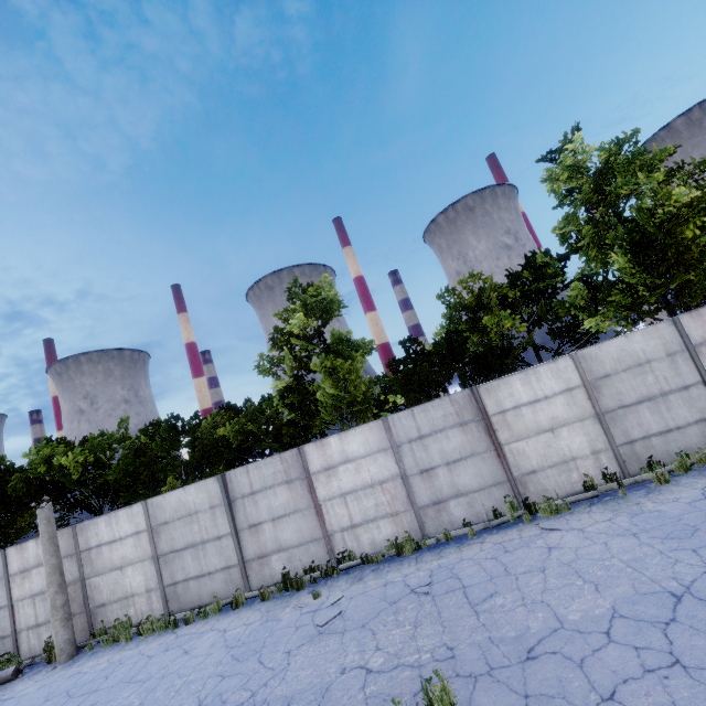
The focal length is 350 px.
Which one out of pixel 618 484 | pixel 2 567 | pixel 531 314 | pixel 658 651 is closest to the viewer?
pixel 658 651

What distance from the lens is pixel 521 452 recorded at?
10.2 m

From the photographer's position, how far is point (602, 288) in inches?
561

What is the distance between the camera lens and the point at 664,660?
14.0 ft

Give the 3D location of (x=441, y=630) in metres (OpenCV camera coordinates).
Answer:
(1.56, 4.87, 6.20)

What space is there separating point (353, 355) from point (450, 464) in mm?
5283

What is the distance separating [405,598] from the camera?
7.64 meters

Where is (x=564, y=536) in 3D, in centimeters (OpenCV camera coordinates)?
(473, 411, 791)

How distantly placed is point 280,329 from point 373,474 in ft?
21.9

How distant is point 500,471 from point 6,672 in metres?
16.0

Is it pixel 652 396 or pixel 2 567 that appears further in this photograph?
pixel 2 567

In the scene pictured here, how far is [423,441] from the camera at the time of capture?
35.4 feet

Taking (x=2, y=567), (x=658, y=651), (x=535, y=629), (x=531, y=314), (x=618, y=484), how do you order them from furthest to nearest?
(x=531, y=314) → (x=2, y=567) → (x=618, y=484) → (x=535, y=629) → (x=658, y=651)

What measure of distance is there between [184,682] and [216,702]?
1.55 meters

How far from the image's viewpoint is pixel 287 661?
6.86m

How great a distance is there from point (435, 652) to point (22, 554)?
49.2 feet

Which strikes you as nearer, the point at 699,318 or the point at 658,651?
the point at 658,651

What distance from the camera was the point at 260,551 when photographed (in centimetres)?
1121

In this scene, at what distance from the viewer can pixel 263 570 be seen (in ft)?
36.4

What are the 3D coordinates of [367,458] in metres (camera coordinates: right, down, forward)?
(0.47, 3.31, 11.08)

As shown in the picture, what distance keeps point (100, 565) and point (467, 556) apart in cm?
1208

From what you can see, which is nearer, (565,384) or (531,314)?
(565,384)

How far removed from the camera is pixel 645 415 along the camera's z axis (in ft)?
32.2
